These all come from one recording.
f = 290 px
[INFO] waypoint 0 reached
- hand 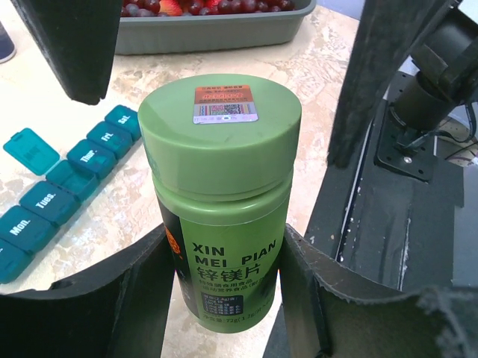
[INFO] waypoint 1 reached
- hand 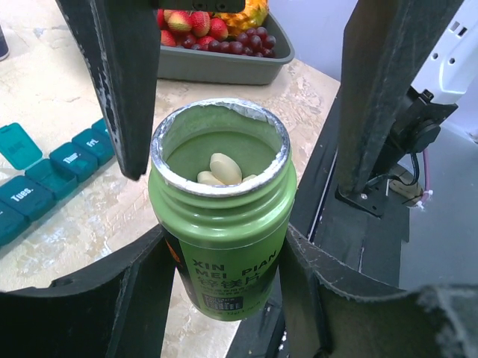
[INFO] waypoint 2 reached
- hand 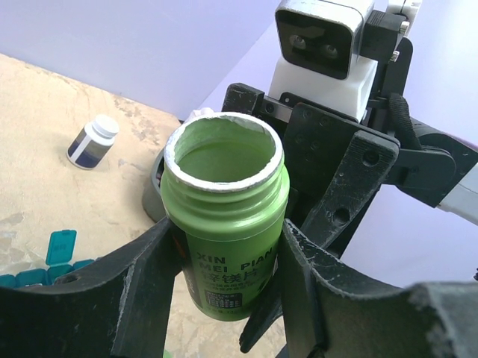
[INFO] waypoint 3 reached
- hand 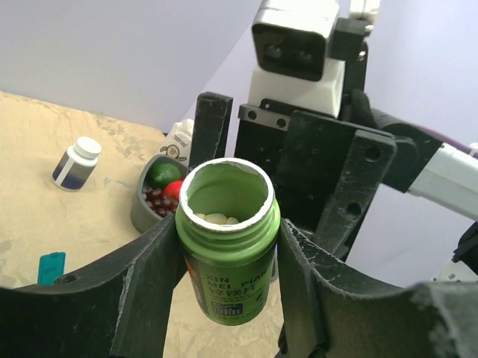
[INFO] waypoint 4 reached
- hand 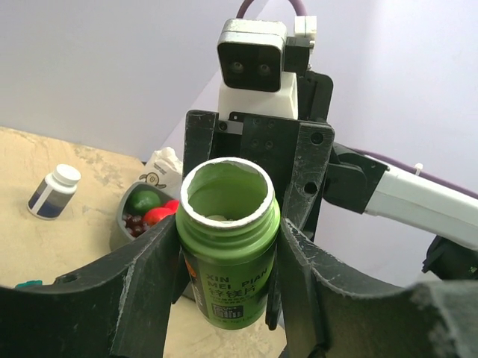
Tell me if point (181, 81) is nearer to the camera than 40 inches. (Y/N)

Y.

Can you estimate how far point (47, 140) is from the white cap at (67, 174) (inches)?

~11 inches.

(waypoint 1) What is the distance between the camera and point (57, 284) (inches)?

~3 inches.

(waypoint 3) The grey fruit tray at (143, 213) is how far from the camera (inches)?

~20 inches.

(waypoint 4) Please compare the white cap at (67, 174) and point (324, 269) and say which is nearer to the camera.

Point (324, 269).

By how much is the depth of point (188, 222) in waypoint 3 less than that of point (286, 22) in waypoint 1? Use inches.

21 inches.

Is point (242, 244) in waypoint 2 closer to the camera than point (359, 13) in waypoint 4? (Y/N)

Y.

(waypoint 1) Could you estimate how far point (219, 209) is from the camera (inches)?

~3 inches.

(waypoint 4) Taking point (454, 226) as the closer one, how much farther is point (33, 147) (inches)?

~11 inches.

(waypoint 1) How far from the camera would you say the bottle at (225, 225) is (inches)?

~3 inches.

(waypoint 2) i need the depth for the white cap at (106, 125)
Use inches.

~18 inches.

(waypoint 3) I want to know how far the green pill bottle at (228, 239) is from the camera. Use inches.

~5 inches.

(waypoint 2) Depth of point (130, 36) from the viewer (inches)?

~25 inches.

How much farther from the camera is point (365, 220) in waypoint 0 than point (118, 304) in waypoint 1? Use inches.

9 inches.

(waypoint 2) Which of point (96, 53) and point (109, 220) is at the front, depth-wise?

Point (109, 220).

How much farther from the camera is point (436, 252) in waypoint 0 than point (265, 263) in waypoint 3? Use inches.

7 inches.

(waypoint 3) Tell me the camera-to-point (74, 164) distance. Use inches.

~18 inches.

